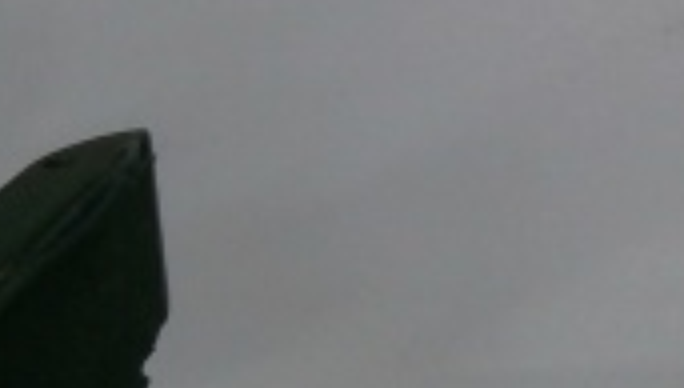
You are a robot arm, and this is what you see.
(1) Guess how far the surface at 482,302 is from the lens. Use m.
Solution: 0.181m
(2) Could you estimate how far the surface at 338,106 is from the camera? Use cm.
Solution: 20.2cm
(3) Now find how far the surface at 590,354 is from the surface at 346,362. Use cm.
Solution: 5.0cm
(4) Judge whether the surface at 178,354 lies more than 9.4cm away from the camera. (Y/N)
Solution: Y
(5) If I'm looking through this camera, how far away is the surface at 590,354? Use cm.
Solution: 17.7cm
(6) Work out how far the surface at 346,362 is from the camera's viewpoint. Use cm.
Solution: 17.4cm
